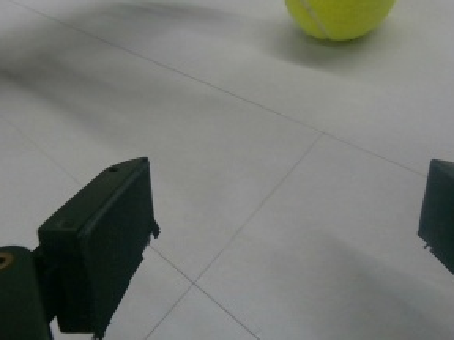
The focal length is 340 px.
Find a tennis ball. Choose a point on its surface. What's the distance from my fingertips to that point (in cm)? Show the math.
Where the fingertips would meet: pixel (281, 180), depth ≈ 11.2 cm
Tennis ball: pixel (339, 2), depth ≈ 17.8 cm
Forward = object depth - fingertip depth = 17.8 - 11.2 = 6.6 cm
Right of the fingertips ≈ 3.6 cm
Down from the fingertips ≈ -8.9 cm
Straight-line distance = √(forward² + right² + down²) = √(6.6² + 3.6² + (-8.9)²) = 11.7 cm
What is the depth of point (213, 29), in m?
0.254
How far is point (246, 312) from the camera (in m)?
0.123
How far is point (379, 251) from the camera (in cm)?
12.9
